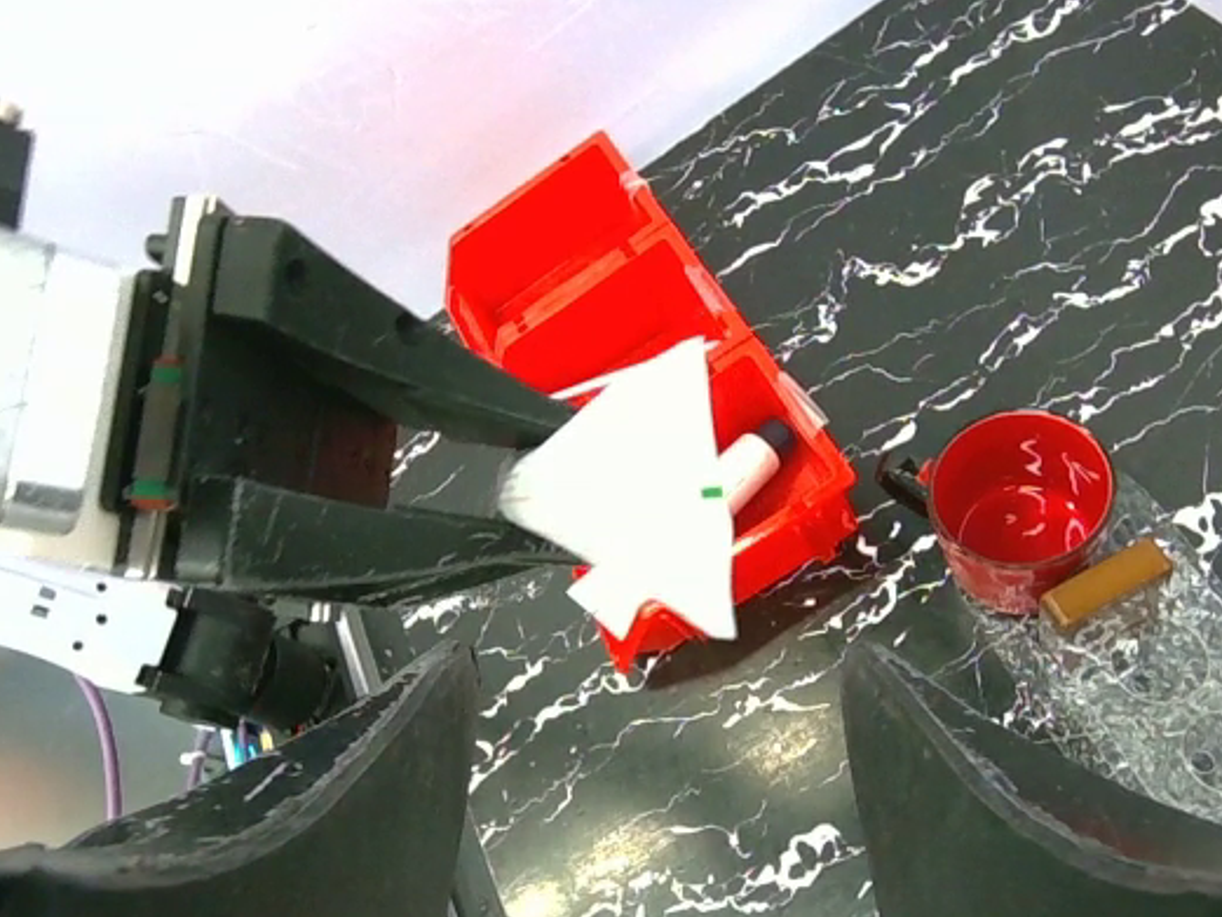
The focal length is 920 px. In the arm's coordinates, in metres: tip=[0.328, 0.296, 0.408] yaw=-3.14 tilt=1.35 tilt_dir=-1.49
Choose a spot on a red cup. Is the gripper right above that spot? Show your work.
Red cup: at (1019, 491)
Where the gripper would land: (928, 898)
Offset right in the image ≈ 0.079 m
Offset up in the image ≈ 0.215 m
Image right, in the arm's axes = (cos(yaw), sin(yaw)) = (cos(-3.14), sin(-3.14)) = (-1.000, -0.002)
Image up, in the arm's axes = (-sin(yaw), cos(yaw)) = (0.002, -1.000)
Move = offset right · image right + offset up · image up = 0.079 · (-1.000, -0.002) + 0.215 · (0.002, -1.000) = (-0.079, -0.215) m
New position = tip + move = (0.328, 0.296) + (-0.079, -0.215) = (0.249, 0.081) m
Length of the move = √((-0.079)² + (-0.215)²) = 0.229 m
Lined up (within 0.02 m)? 0.229 ≥ 0.02, so no
